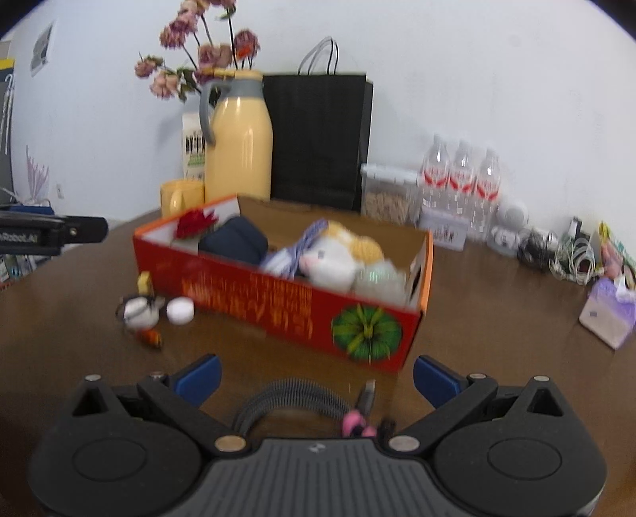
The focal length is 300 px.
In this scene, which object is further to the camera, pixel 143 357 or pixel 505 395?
pixel 143 357

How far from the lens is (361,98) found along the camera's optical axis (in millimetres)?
496

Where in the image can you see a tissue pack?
[608,314]

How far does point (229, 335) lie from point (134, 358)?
0.323ft

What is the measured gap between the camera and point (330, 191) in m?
0.61

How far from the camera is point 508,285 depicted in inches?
17.35

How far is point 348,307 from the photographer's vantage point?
9.07 inches

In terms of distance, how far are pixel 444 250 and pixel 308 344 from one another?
0.40 m

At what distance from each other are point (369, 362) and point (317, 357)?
47 millimetres

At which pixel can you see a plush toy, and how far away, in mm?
(334, 259), 303 mm

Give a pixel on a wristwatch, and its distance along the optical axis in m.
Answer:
[139, 310], 0.262 m

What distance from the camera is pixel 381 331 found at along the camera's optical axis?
0.755ft

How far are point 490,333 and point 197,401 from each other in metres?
0.33

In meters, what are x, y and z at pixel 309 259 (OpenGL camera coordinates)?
(-0.009, 0.028, -0.301)

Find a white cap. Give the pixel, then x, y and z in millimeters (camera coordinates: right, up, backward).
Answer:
[180,310], at (-145, -24, -286)

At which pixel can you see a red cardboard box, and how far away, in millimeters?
(278, 302), 254 millimeters

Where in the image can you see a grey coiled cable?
[289, 397]

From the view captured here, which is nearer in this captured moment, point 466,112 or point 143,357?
point 143,357

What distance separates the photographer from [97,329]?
0.834 ft

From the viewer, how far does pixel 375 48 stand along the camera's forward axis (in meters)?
0.52

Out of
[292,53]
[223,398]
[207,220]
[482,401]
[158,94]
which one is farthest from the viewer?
[292,53]

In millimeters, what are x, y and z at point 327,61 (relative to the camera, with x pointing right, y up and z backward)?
(21, 551, -568)

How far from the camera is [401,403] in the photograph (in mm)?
223
